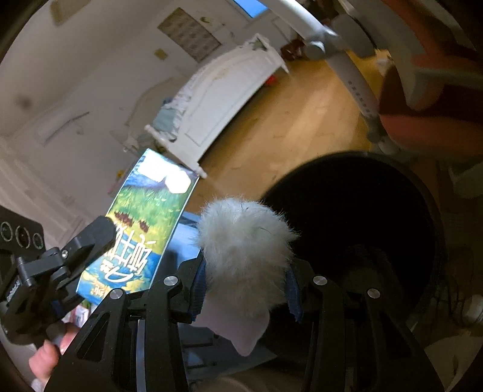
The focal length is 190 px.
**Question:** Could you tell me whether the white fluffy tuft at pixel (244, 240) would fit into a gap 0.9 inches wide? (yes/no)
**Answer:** no

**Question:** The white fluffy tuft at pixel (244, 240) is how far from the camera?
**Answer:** approximately 9.5 centimeters

